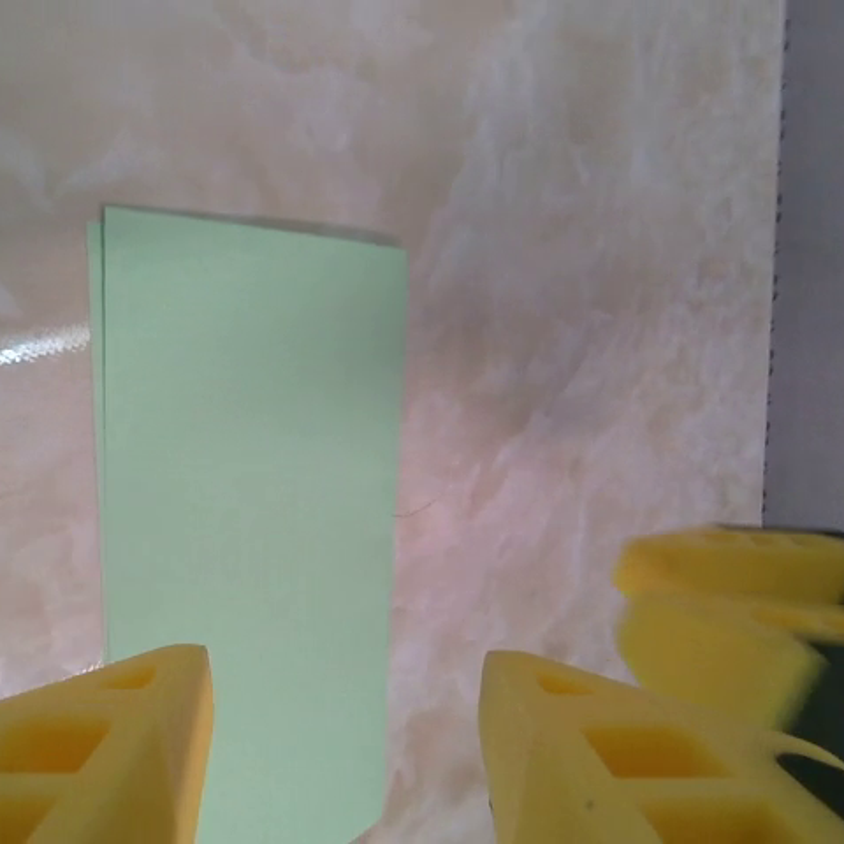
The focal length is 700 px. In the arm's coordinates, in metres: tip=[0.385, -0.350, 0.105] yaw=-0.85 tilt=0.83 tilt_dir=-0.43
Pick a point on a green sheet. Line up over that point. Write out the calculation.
Green sheet: at (254, 350)
Where the gripper would land: (72, 538)
Error right in the picture ≈ 0.049 m
Error up in the picture ≈ 0.041 m
Picture right, in the arm's axes = (cos(yaw), sin(yaw)) = (cos(-0.85), sin(-0.85)) = (0.660, -0.751)
Picture up, in the arm's axes = (-sin(yaw), cos(yaw)) = (0.751, 0.660)
Move = error right × picture right + error up × picture up = 0.049 × (0.660, -0.751) + 0.041 × (0.751, 0.660) = (0.063, -0.010) m
Target = tip + move = (0.385, -0.350) + (0.063, -0.010) = (0.448, -0.360) m
Distance to move = √(0.063² + (-0.010)²) = 0.064 m
Lined up before the move (within 0.02 m)? 0.064 ≥ 0.02, so no
